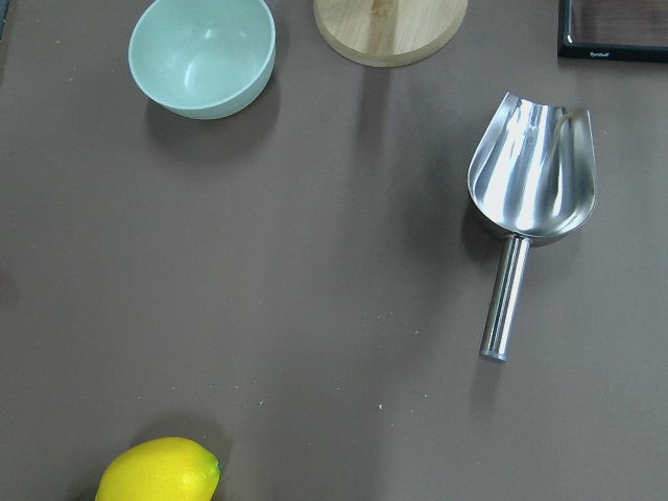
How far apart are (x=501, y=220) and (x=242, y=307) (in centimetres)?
22.7

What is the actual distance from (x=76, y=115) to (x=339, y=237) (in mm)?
302

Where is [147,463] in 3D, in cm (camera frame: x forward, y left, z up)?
(34.7, 13.5, -15.5)

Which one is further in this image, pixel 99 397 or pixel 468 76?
pixel 468 76

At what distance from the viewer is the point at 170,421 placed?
0.403 metres

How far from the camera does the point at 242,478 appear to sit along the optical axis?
38.5cm

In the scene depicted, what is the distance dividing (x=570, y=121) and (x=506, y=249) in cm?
13.5

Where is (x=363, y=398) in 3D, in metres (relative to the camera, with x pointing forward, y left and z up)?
(0.389, -0.023, -0.120)

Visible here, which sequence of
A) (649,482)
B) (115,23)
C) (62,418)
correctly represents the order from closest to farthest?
(649,482) → (62,418) → (115,23)

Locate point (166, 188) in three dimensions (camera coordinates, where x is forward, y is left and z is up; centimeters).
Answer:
(45.7, 16.0, 5.7)

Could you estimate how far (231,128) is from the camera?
1.528 feet

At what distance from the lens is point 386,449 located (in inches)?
14.87

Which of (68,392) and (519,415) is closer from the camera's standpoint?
(519,415)

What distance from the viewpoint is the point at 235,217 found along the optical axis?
442 mm

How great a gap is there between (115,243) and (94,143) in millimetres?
110

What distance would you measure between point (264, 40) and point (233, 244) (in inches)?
7.57

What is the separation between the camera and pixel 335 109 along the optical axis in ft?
1.502

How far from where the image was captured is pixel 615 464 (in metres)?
0.356

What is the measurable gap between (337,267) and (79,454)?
0.878 ft

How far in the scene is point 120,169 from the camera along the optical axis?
1.536 feet

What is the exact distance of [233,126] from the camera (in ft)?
1.528

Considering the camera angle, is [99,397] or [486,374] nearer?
[486,374]

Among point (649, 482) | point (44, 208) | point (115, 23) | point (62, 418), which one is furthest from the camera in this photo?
point (115, 23)
